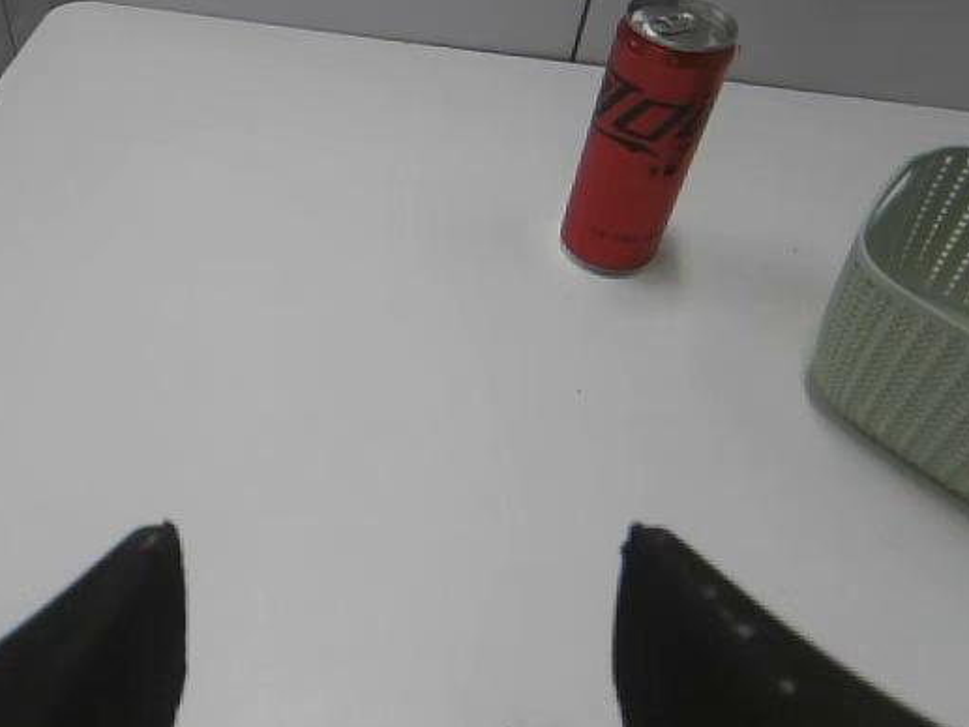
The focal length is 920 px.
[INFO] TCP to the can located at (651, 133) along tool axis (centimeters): 36.9
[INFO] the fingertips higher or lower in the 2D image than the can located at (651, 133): lower
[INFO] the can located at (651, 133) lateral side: right
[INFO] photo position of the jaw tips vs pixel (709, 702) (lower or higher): higher
